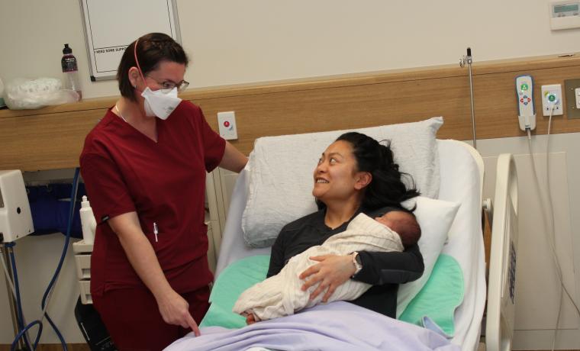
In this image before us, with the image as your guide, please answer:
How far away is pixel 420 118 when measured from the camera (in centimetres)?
271

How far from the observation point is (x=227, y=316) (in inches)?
81.3

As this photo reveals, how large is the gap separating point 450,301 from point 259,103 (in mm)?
1232

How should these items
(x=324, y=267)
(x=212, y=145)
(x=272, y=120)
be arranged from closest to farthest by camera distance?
1. (x=324, y=267)
2. (x=212, y=145)
3. (x=272, y=120)

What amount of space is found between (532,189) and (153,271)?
1.54 metres

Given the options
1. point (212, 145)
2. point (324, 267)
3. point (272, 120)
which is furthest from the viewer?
point (272, 120)

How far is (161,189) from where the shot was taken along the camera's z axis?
208 centimetres

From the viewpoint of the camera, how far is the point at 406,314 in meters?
2.00

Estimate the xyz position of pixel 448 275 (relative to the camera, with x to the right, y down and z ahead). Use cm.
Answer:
(47, 30, 203)

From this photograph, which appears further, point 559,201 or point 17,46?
point 17,46

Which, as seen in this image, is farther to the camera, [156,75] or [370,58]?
[370,58]

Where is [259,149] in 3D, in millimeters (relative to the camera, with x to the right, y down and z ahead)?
(-110, -93, 2434)

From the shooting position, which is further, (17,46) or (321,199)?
(17,46)

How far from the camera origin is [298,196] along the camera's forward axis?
7.56 ft

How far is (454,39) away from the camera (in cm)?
277

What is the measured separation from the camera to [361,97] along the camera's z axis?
273 cm

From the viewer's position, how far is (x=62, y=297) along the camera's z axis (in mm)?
3301

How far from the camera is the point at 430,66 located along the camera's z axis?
2.81m

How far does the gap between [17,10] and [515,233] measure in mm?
2387

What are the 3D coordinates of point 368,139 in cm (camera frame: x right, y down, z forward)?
(25, -12, 221)

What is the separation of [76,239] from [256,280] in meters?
1.31

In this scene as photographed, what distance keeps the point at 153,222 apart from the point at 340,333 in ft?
2.46

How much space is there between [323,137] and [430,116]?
0.55m
